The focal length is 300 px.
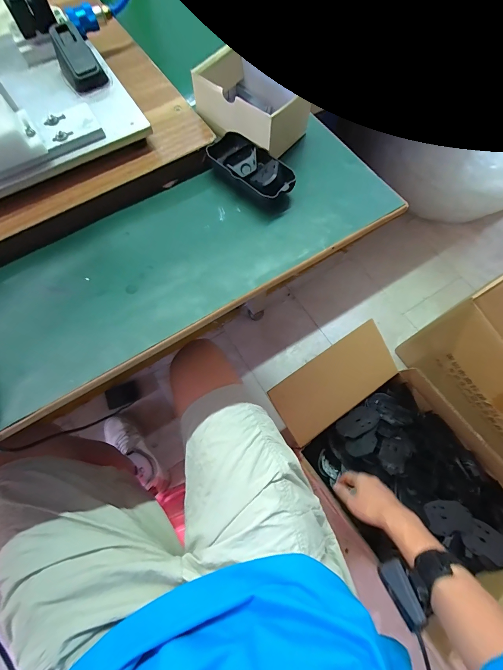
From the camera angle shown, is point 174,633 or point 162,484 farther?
point 162,484

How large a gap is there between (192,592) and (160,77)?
0.65 metres

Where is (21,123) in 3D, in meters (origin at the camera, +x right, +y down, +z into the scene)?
(-0.239, -0.220, 0.312)

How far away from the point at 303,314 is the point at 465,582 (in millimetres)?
865

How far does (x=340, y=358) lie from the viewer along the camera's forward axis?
0.78 metres

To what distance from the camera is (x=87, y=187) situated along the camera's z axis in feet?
1.10

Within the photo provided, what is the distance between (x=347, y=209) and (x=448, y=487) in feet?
2.40

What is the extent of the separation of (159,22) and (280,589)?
1055 mm

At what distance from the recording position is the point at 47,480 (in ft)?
1.46

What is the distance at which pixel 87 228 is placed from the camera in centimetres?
35.2

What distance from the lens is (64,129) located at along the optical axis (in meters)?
0.33

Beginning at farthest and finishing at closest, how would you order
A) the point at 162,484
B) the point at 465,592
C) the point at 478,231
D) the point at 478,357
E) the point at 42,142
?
1. the point at 478,231
2. the point at 162,484
3. the point at 478,357
4. the point at 465,592
5. the point at 42,142

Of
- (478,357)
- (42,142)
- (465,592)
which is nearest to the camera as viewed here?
(42,142)

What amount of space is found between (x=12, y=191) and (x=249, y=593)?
1.676ft

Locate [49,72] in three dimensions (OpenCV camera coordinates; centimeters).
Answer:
(-25.6, -33.3, 38.0)

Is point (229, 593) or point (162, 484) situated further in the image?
point (162, 484)

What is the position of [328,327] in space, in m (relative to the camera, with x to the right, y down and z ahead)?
(0.283, -0.028, 1.111)

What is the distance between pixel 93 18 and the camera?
39.8 cm

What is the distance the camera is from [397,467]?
0.73m

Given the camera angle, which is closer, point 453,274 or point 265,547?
point 265,547

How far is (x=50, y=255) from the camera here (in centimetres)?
33.9

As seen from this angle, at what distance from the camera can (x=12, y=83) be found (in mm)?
331

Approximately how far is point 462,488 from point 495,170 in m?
0.82
